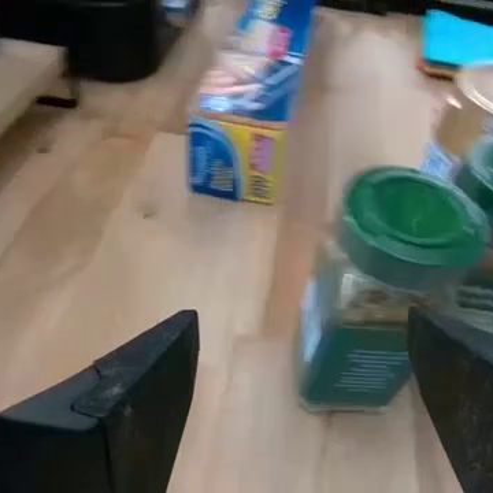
[request] How much more forward travel do the fingers need to be level with the green-lidded spice jar at (392, 286) (cm)?
[reply] 2.6 centimetres.
[request] How far is the green-lidded spice jar at (392, 286) laterally from where the fingertips are (cm)?
[reply] Right 3.1 centimetres.
